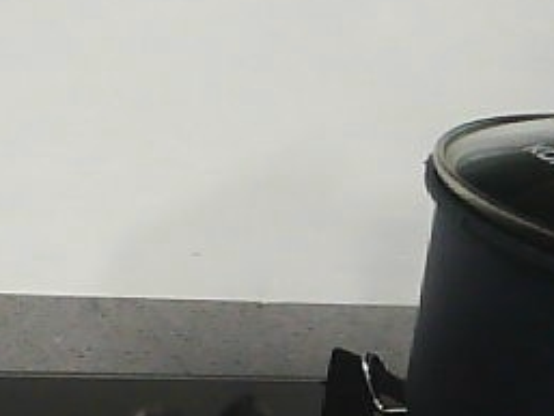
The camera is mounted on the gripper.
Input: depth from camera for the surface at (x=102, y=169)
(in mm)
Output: Approximately 542 mm.
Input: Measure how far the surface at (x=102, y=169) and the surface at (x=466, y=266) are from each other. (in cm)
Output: ~29.2 cm
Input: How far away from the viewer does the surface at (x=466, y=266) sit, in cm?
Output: Depth: 28.9 cm.
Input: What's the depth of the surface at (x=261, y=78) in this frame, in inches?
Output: The surface at (x=261, y=78) sits about 21.3 in away.
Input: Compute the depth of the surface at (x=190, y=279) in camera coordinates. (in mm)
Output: Depth: 575 mm.
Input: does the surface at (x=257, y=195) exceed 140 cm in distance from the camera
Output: no
